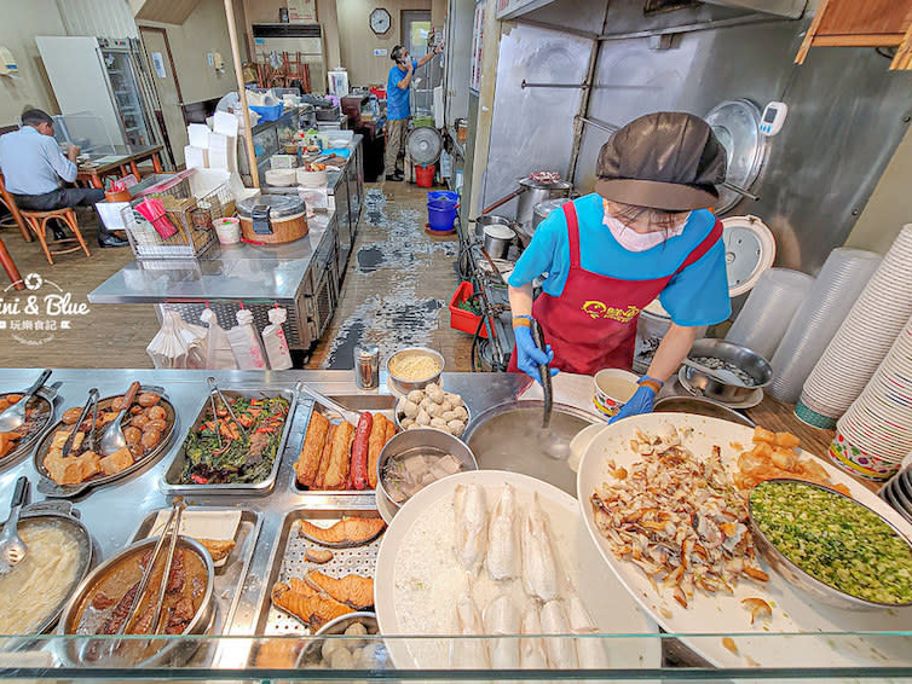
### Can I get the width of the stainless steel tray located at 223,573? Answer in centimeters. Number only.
23.5

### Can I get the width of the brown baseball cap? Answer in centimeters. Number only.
20.5

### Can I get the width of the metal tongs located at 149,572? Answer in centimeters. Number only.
3.8

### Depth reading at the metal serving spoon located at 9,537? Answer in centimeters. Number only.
77.3

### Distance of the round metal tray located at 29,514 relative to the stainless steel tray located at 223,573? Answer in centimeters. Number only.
33.7

